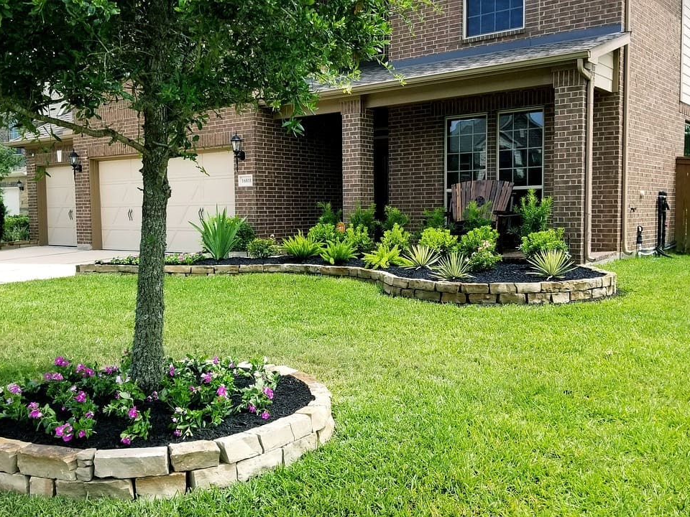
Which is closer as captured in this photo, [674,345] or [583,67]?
[674,345]

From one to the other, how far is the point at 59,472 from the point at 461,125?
32.6 ft

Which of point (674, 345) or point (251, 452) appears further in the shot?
point (674, 345)

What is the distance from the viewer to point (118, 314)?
6.78 meters

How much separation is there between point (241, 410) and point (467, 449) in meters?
1.20

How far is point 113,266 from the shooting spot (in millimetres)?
10095

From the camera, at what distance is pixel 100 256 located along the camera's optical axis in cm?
1333

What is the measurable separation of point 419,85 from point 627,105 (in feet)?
10.4

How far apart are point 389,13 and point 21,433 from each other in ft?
10.5

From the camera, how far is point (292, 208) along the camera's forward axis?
41.3ft

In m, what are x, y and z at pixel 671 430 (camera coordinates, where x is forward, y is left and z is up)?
(3.42, -1.73, -0.91)

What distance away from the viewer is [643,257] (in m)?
10.3

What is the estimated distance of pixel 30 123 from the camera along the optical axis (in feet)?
9.94

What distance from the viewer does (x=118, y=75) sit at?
10.7 ft

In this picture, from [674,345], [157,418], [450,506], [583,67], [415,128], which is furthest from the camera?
[415,128]

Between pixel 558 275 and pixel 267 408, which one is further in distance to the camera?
pixel 558 275

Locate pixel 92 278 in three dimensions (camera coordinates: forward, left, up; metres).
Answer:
(9.28, 3.78, -0.31)

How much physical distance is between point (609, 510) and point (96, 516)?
7.03 ft

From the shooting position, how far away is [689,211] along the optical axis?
11.8m

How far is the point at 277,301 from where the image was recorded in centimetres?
727

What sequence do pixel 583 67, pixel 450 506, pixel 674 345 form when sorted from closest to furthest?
pixel 450 506 < pixel 674 345 < pixel 583 67

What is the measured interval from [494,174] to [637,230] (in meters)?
2.48

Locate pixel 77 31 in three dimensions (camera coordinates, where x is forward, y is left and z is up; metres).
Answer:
(2.81, 1.21, 1.03)
